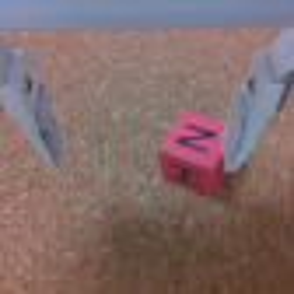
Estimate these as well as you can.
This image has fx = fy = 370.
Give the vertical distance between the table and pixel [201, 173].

About 1.0 inches

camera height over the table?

About 8.4 inches

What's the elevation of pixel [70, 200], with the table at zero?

About 0.0 inches

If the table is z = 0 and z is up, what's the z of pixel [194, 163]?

About 1.3 inches

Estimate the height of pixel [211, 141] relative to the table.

About 1.4 inches

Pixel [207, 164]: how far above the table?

About 1.4 inches

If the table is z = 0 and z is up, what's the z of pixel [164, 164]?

About 0.8 inches

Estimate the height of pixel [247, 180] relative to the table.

About 0.0 inches

